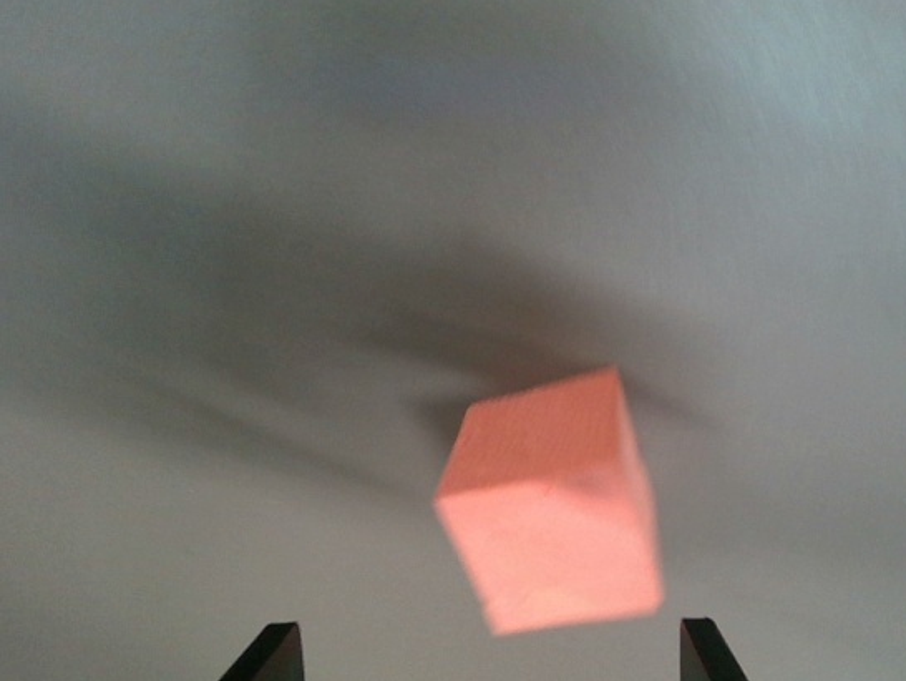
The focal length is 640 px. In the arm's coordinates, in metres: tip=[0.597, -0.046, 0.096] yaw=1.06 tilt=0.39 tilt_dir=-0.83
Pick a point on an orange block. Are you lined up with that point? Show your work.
Orange block: at (543, 499)
Where the gripper would land: (516, 523)
Error right in the image ≈ 0.008 m
Error up in the image ≈ 0.010 m
Image right, in the arm's axes = (cos(yaw), sin(yaw)) = (cos(1.06), sin(1.06)) = (0.489, 0.872)
Image up, in the arm's axes = (-sin(yaw), cos(yaw)) = (-0.872, 0.489)
Move = error right × image right + error up × image up = 0.008 × (0.489, 0.872) + 0.010 × (-0.872, 0.489) = (-0.005, 0.012) m
Target = tip + move = (0.597, -0.046) + (-0.005, 0.012) = (0.592, -0.034) m
Length of the move = √((-0.005)² + 0.012²) = 0.013 m
Lined up (within 0.02 m)? 0.013 < 0.02, so yes
